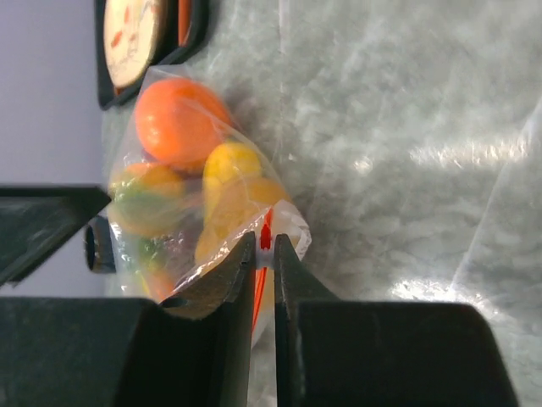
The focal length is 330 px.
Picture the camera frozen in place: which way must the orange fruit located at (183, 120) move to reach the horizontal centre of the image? Right.
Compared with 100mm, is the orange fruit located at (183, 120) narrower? Yes.
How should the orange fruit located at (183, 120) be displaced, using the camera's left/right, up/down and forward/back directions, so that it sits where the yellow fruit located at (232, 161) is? Right: 40mm, then down: 34mm, then back: 9mm.
